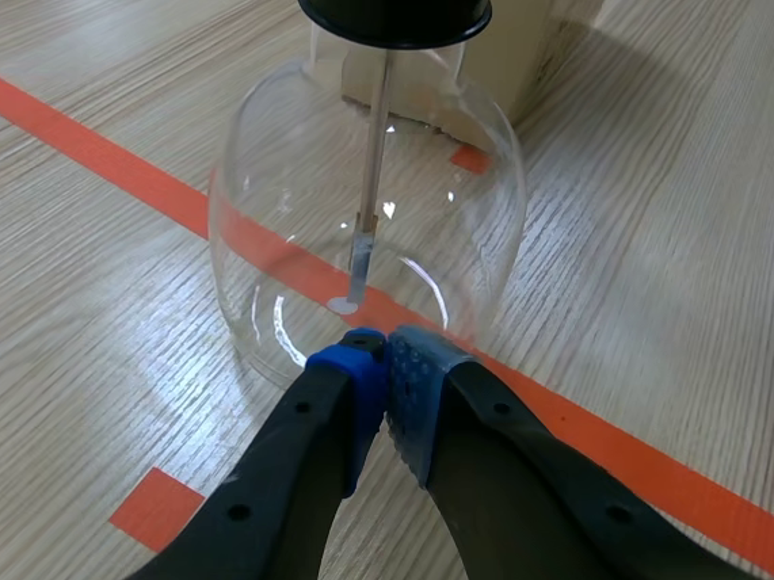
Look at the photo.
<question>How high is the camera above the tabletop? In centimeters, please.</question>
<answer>roughly 16.6 centimetres</answer>
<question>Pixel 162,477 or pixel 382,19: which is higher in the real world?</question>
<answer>pixel 382,19</answer>
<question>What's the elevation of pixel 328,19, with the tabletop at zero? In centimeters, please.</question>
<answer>roughly 11.6 centimetres</answer>
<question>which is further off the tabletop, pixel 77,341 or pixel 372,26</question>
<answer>pixel 372,26</answer>
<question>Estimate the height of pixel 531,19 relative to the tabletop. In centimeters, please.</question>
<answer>roughly 6.4 centimetres</answer>
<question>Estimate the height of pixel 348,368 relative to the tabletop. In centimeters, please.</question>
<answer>roughly 7.4 centimetres</answer>
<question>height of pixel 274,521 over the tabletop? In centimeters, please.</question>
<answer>roughly 9.7 centimetres</answer>
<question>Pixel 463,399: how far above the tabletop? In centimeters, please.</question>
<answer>roughly 8.3 centimetres</answer>
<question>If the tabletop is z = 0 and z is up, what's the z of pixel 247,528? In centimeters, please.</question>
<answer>roughly 9.8 centimetres</answer>
